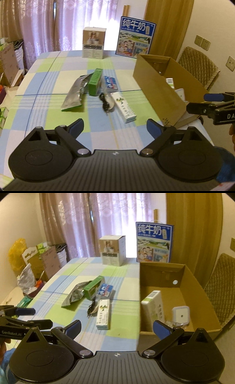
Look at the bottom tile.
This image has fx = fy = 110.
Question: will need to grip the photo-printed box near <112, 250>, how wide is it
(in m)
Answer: 0.168

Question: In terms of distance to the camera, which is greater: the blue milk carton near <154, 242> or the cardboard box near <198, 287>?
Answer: blue milk carton

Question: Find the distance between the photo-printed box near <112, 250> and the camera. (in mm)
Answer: 637

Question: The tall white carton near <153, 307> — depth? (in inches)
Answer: 11.2

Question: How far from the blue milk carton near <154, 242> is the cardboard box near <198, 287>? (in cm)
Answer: 40.0

